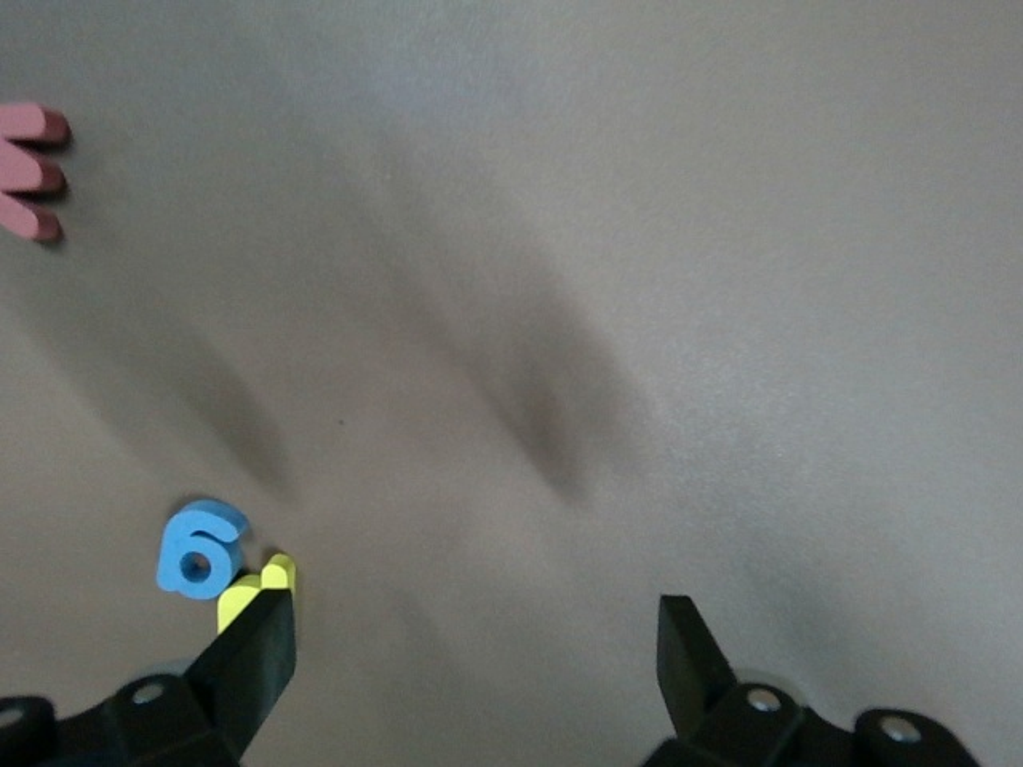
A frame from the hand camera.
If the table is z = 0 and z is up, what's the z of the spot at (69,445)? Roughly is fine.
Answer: 0 cm
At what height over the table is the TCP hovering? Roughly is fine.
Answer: 4 cm
